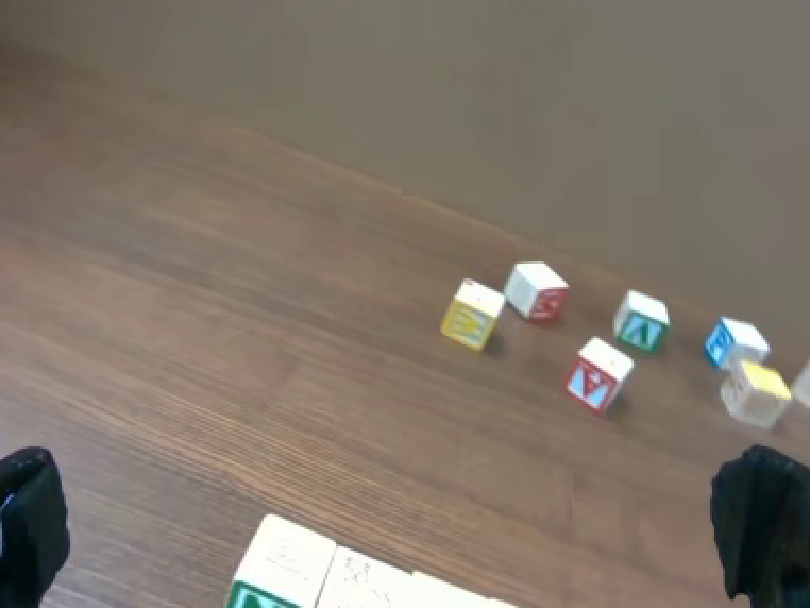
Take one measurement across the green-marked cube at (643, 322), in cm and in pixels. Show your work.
Real size ≈ 3.8 cm
Edges: (617, 311), (666, 332)
Size in the image = √((666 - 617)² + (332 - 311)²) = 53 px
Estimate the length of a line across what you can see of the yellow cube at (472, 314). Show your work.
Real size ≈ 3.7 cm
Edges: (461, 341), (484, 288)
Size in the image = √((484 - 461)² + (341 - 288)²) = 58 px
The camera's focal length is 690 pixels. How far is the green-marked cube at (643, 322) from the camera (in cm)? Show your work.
Depth = focal length × real size / size in the image = 690 × 3.8 / 53 = 49.5 cm
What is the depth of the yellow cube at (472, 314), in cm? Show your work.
Depth = focal length × real size / size in the image = 690 × 3.7 / 58 = 44.0 cm
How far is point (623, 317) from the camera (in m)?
0.514
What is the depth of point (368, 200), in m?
0.591
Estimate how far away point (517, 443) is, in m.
0.382
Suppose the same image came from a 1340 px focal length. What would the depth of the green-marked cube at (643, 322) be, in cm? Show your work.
Depth = focal length × real size / size in the image = 1340 × 3.8 / 53 = 96.1 cm
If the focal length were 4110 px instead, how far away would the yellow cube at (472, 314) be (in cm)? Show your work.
Depth = focal length × real size / size in the image = 4110 × 3.7 / 58 = 262.2 cm
